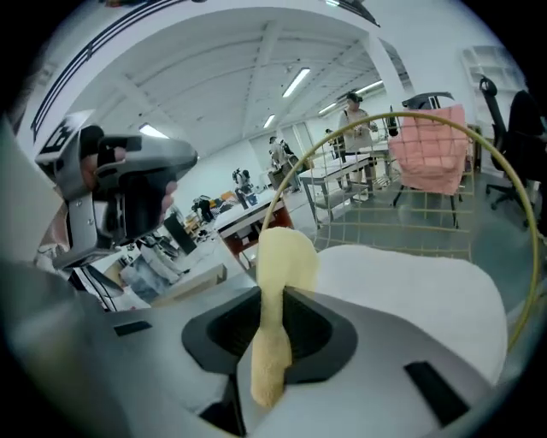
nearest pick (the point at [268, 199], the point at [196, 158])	the point at [196, 158]
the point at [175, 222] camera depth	2.711 metres
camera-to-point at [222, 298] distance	0.882 metres
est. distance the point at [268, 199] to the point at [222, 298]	0.863 metres
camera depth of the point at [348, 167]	1.066 metres
